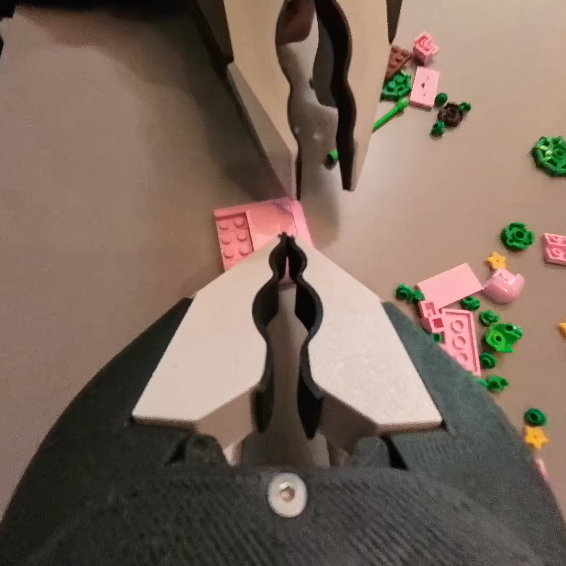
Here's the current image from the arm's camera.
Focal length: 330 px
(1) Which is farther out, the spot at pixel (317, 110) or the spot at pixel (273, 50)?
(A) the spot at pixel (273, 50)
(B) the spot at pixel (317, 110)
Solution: (B)
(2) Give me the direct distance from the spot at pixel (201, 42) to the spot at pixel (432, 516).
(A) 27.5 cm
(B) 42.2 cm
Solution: (A)
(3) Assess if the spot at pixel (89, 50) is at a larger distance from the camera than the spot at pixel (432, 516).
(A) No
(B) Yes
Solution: (B)
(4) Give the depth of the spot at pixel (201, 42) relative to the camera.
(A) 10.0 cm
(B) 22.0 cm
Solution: (B)
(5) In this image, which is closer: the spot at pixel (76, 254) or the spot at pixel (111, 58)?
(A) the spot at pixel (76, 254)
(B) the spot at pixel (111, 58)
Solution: (A)
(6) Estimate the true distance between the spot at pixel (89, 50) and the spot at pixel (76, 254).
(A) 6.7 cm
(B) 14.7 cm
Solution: (B)
